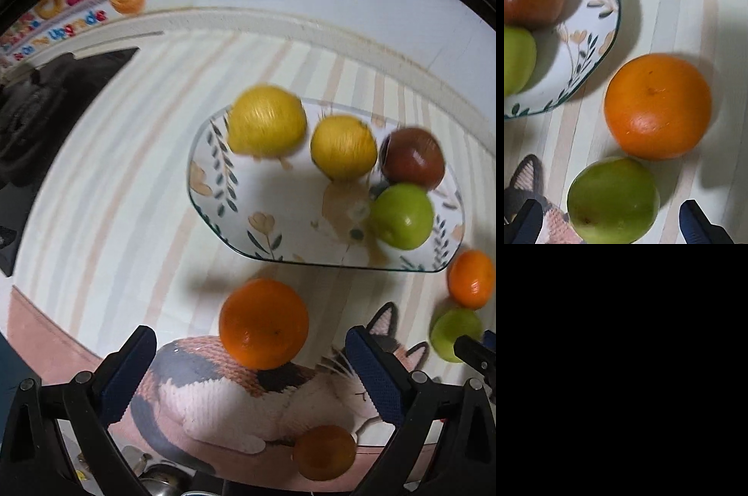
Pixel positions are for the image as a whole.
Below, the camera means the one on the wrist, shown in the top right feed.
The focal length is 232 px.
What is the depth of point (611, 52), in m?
0.174
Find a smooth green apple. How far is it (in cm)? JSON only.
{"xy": [613, 202], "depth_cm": 11.0}
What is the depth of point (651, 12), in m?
0.167
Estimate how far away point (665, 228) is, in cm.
15.7
